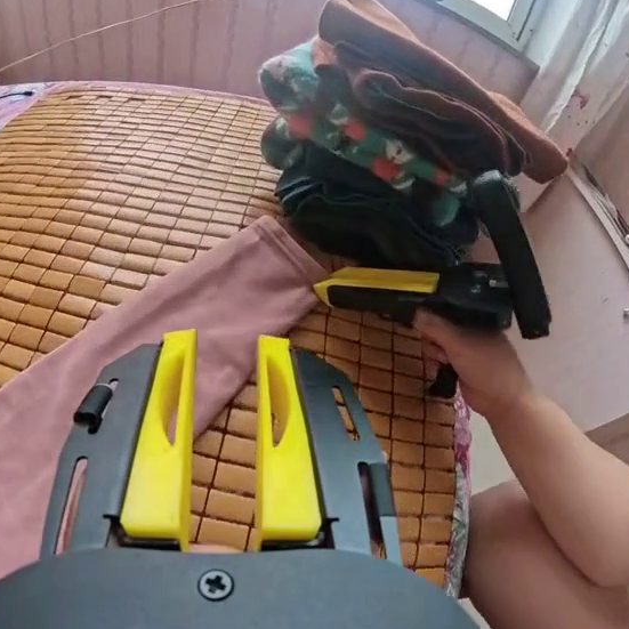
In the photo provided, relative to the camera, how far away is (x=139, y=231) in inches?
11.93

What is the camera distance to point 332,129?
26.2 centimetres

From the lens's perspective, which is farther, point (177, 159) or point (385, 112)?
point (177, 159)

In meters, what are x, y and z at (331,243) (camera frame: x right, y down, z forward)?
(0.021, -0.078, 0.357)

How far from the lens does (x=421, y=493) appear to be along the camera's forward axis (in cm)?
25.5

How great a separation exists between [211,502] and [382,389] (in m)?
0.177

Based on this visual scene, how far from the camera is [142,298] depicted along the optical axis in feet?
0.816

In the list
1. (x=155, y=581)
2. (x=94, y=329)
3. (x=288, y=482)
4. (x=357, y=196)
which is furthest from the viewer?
(x=357, y=196)

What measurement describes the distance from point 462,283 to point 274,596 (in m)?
0.254

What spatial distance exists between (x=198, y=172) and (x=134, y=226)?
5.26 inches

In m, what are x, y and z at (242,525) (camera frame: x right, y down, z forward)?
(-0.043, 0.149, 0.193)

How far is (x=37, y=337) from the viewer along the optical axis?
20.6 centimetres

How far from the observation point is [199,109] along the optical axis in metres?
0.508

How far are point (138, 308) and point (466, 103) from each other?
1.062ft

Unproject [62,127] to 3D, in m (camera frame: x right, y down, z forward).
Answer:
(-0.408, -0.340, 0.382)

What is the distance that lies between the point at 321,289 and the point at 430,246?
131 millimetres

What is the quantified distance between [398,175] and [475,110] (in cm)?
9.1

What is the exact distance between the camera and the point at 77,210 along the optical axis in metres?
0.292

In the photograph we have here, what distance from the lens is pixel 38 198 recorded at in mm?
286

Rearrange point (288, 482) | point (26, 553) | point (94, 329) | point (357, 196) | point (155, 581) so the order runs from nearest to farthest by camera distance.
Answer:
point (155, 581), point (288, 482), point (26, 553), point (94, 329), point (357, 196)

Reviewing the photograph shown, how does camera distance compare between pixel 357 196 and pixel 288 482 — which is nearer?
pixel 288 482

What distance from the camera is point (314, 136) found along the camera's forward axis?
0.899 ft

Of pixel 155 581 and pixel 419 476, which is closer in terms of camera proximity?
pixel 155 581
